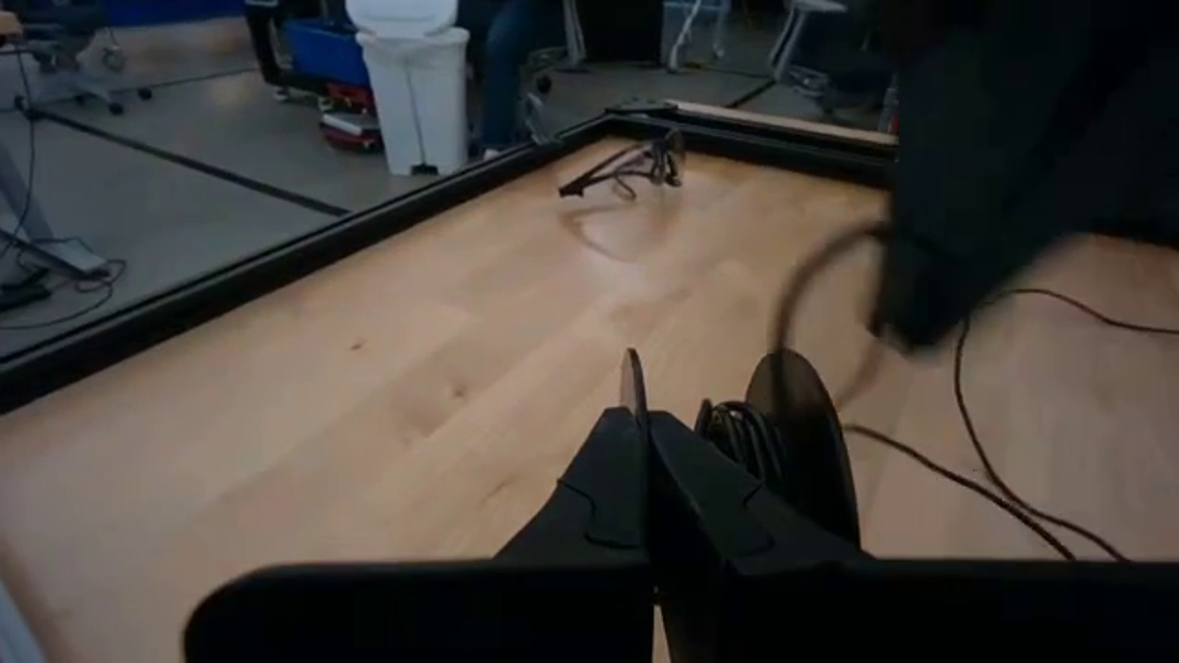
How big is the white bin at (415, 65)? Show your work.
Real size ≈ 56.6 cm
Edge pixels: (412, 39), (412, 168)
Apparent size = 168 - 39 = 129 px
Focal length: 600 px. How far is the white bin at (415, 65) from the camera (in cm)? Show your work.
Distance from the camera = focal length × real size / apparent size = 600 × 56.6 / 129 = 263.3 cm
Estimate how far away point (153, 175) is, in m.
2.678
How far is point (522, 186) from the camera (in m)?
0.510
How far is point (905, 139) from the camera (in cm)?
11.2
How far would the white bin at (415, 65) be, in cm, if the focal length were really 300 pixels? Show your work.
Distance from the camera = focal length × real size / apparent size = 300 × 56.6 / 129 = 131.6 cm
